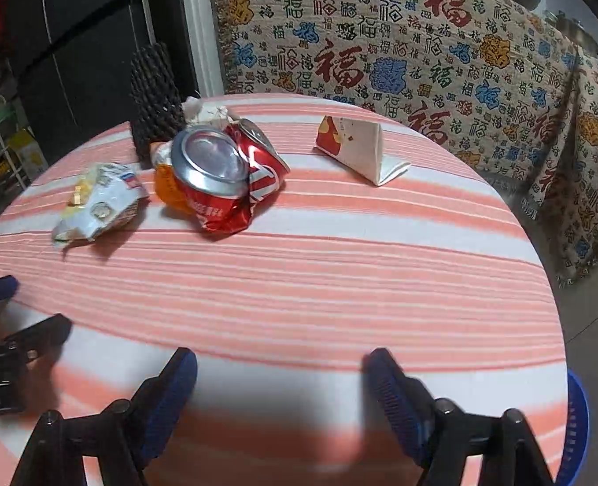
Quick one: depth of the surface at <428, 164>?
1: 24.2cm 2: 43.2cm 3: 77.3cm
1
What distance separates the surface at <451, 84> from the camera?
1: 10.9cm 2: 23.4cm 3: 50.2cm
3
Taking depth into account, what's the distance between the surface at <470, 399> and the surface at <342, 416>?
1: 3.0cm 2: 6.7cm
2
